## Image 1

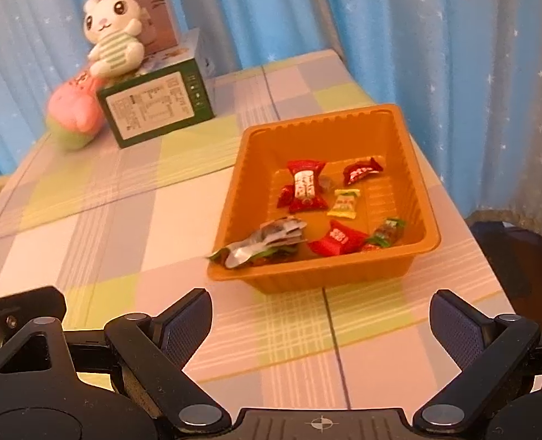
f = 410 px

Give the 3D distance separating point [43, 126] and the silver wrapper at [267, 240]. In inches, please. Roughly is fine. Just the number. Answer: 49
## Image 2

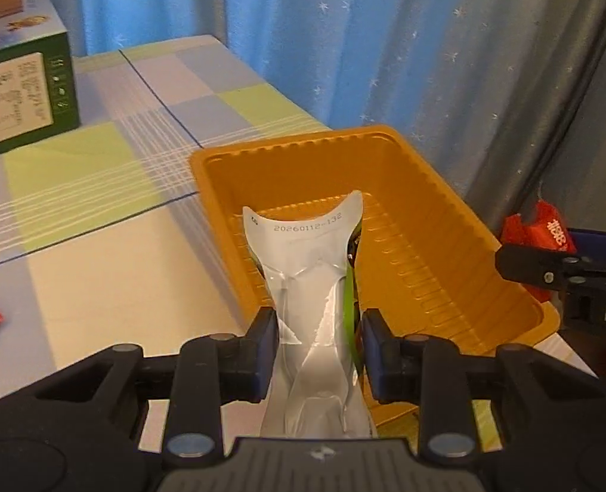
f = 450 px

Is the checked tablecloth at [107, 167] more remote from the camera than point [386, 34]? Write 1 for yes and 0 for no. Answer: 0
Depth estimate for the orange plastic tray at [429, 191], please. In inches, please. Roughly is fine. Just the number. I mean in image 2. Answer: 16
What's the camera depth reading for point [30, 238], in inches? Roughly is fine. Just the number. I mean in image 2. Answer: 14
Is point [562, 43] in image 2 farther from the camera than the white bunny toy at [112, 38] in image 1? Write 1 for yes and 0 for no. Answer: 1
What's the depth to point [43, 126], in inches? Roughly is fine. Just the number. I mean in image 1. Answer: 51
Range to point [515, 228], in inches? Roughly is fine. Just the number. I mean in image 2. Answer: 8
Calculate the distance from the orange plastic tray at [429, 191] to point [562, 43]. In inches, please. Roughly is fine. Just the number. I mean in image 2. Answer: 39
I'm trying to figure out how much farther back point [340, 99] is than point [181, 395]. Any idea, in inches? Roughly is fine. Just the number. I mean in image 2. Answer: 36
